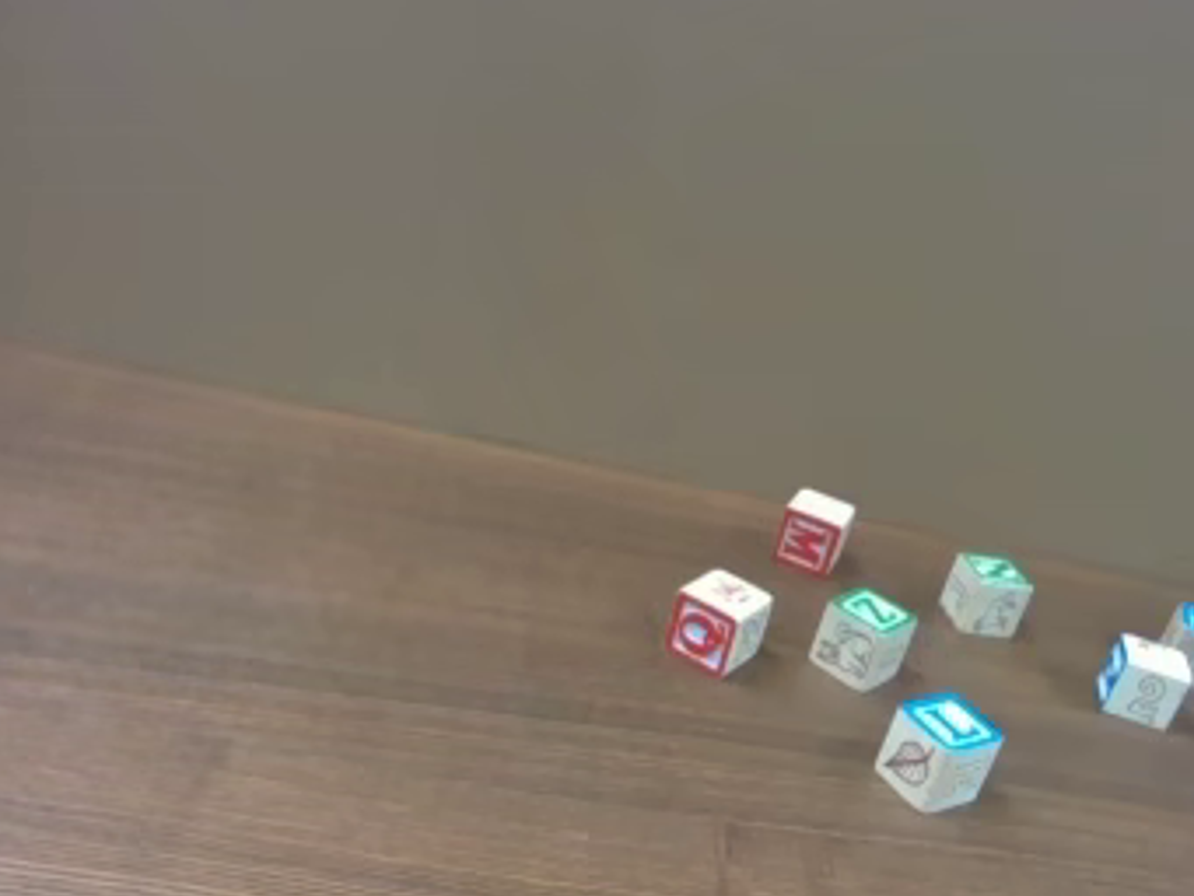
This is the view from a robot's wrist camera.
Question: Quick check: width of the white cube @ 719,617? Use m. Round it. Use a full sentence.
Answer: The width across the white cube @ 719,617 works out to 0.04 metres.

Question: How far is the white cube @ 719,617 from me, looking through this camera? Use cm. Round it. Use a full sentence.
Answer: From the viewpoint of this photo, the white cube @ 719,617 is 46 centimetres away.

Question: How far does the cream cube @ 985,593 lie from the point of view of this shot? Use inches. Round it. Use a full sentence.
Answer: Relative to the camera, the cream cube @ 985,593 sits at a depth of 22 inches.

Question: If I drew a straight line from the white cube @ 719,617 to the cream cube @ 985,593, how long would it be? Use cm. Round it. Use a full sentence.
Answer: From the white cube @ 719,617 to the cream cube @ 985,593 it is 16 centimetres.

